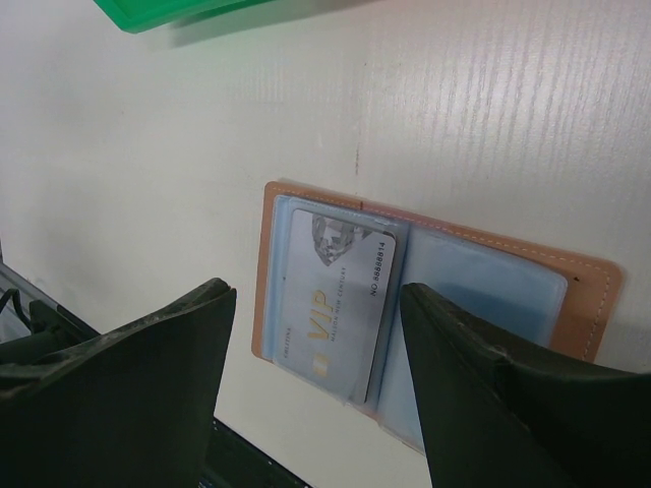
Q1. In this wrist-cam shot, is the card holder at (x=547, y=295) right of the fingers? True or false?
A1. true

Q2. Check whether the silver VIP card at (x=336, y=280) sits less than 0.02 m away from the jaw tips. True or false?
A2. false

